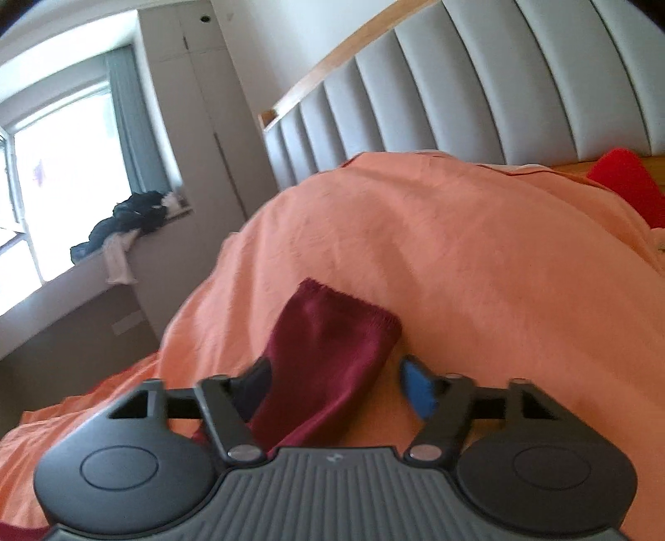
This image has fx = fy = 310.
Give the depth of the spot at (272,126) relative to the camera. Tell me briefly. The scene depth at the spot at (272,126) is 103.3 cm.
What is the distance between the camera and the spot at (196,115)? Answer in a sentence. The distance from the camera to the spot at (196,115) is 140.3 cm.
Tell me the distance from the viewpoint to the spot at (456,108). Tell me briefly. The scene depth at the spot at (456,108) is 51.9 cm.
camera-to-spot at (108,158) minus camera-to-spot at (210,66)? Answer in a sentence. From the camera, the spot at (108,158) is more distant than the spot at (210,66) by 32.4 cm.
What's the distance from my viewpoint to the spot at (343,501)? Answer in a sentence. The spot at (343,501) appears at a camera distance of 4.7 cm.
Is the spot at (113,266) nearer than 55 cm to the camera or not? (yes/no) No
